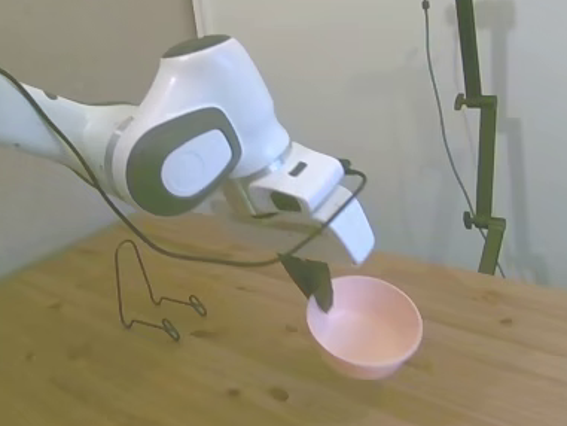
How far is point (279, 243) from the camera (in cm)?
63.1
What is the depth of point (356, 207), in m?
0.560
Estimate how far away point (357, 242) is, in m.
0.556
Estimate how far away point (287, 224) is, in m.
0.602
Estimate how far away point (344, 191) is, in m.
0.562
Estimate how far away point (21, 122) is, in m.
0.535
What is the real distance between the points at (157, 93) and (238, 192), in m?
0.129
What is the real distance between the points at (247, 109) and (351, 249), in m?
0.164
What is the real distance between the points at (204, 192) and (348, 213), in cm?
14.2
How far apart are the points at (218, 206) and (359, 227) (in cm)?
17.9
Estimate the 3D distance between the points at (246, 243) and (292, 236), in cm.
8.9
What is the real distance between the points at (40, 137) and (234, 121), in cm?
18.4
